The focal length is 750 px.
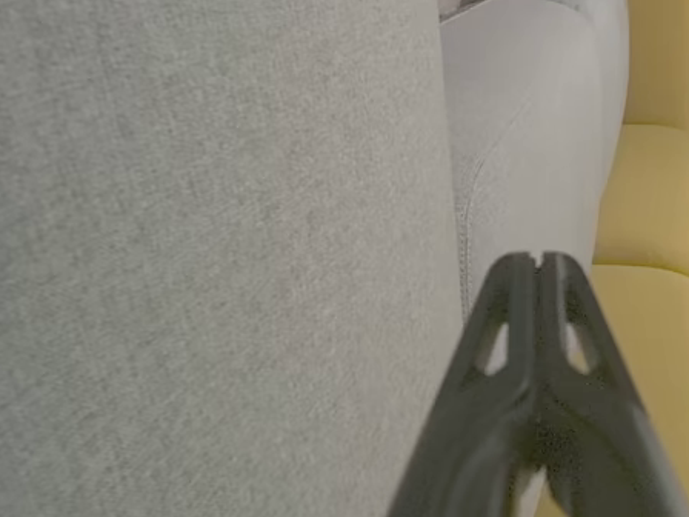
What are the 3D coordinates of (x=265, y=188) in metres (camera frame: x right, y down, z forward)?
(-0.021, -0.020, 0.224)

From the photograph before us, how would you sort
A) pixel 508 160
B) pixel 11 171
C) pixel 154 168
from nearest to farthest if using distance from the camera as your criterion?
1. pixel 11 171
2. pixel 154 168
3. pixel 508 160

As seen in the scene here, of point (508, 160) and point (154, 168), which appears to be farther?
point (508, 160)

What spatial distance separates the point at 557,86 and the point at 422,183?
0.725 m

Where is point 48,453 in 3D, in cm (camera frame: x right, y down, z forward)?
(-5.5, 3.7, 16.2)

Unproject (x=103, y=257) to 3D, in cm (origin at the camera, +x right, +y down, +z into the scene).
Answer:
(-4.8, 0.0, 17.1)

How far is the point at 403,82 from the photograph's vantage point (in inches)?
12.98

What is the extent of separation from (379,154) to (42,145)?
0.539 feet

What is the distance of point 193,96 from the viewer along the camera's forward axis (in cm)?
19.4

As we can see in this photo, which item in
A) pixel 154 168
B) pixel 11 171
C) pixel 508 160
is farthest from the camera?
pixel 508 160

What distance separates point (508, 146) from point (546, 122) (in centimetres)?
18.6

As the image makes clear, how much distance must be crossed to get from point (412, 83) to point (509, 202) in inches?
15.05

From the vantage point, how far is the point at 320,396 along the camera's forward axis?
259 mm

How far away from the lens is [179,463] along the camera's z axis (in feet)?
0.643

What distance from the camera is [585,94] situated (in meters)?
1.228

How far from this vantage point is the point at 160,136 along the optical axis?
0.184 m

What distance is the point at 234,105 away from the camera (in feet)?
0.686

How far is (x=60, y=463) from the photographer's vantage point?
0.540ft

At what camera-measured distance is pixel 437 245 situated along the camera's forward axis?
388mm

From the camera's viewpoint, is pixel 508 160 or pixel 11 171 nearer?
pixel 11 171

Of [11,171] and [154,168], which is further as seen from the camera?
[154,168]

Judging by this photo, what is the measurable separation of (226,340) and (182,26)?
0.079 m

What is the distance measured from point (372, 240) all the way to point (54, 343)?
0.503 feet
